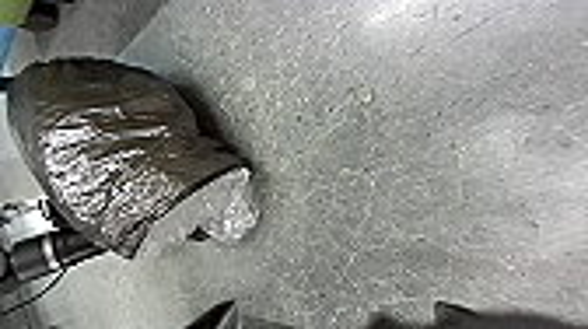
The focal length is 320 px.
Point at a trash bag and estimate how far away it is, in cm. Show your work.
Location: (120, 155)
Edges: (46, 190), (169, 86)
Size in the image = √((169 − 46)² + (190 − 86)²) = 161 px
Real size ≈ 18.6 cm
Distance = focal length × real size ÷ size in the image = 320 × 18.6 ÷ 161 = 37.0 cm
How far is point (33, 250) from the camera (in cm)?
46.1
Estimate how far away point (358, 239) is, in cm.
35.7
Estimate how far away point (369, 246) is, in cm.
35.0
